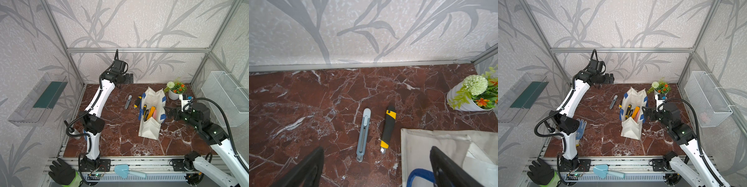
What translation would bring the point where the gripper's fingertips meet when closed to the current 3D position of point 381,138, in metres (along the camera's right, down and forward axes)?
(0.025, 0.105, 0.286)

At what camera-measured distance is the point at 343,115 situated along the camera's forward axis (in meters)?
0.386

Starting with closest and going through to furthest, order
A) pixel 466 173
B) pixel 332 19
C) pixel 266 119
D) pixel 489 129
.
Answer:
pixel 466 173 → pixel 332 19 → pixel 266 119 → pixel 489 129

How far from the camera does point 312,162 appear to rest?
81mm

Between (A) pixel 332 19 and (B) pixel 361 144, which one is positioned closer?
(A) pixel 332 19

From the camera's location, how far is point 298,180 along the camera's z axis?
0.222 feet

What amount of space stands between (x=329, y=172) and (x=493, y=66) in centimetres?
89.3

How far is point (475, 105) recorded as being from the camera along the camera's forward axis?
1.166 ft

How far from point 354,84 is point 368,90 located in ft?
0.204

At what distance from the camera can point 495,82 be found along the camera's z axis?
1.067 feet

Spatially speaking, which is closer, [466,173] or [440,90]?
[466,173]

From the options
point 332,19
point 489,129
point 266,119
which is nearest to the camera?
point 332,19

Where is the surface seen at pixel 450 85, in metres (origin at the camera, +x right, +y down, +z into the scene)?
(0.383, -0.035, 0.501)

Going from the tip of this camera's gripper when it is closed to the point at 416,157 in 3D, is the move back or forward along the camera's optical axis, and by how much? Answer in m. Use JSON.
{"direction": "forward", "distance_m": 0.199}

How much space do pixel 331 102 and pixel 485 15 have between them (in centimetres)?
61.0

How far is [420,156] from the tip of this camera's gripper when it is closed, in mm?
244

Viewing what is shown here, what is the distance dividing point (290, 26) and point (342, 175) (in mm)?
429

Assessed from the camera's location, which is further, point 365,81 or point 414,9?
point 365,81

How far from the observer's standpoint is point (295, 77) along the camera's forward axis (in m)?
0.401

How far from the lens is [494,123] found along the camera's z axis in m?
0.479

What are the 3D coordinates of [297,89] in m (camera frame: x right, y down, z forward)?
(-0.273, -0.013, 0.389)

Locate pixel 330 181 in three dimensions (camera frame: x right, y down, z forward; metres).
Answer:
(-0.128, 0.249, 0.326)

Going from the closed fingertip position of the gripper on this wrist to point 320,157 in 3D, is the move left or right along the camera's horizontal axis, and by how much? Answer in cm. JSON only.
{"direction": "left", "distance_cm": 5.0}

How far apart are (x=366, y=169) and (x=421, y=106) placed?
307 millimetres

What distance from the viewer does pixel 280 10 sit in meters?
0.255

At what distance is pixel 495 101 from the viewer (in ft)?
1.109

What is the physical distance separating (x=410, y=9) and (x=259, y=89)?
0.541 metres
